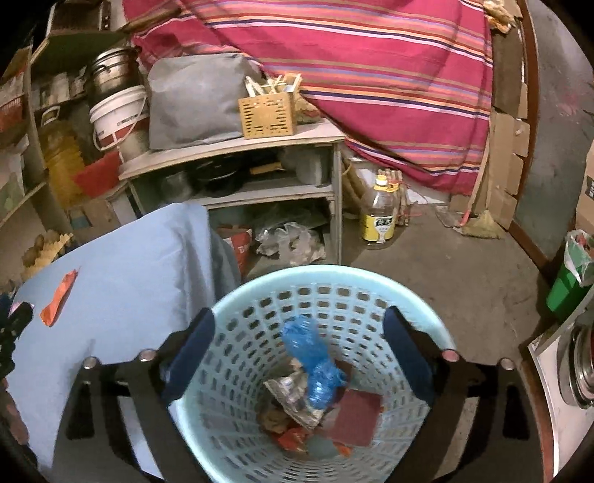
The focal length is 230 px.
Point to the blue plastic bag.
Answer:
(312, 360)

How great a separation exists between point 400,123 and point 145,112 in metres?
1.17

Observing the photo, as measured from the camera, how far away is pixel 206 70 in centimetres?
52.8

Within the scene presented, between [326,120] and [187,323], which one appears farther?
[326,120]

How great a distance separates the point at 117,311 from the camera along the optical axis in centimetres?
24.5

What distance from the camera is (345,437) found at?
0.21m

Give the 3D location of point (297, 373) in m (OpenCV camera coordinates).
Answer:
(0.000, 0.195, 0.307)

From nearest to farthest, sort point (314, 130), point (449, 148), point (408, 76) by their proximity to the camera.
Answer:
point (314, 130)
point (408, 76)
point (449, 148)

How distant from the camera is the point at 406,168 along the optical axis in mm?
1043

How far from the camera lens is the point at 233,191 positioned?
31.44 inches

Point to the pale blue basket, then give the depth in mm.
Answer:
(438, 330), 180 mm

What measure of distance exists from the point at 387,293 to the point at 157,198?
920mm

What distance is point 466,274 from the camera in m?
0.84

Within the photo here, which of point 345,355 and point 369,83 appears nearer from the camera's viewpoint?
point 345,355

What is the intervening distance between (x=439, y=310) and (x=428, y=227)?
557 millimetres

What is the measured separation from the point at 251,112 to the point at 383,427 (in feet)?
2.53

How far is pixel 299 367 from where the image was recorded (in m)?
0.32

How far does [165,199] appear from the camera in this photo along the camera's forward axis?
822 mm

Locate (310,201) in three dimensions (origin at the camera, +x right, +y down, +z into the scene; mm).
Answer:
(62, -199, 1050)
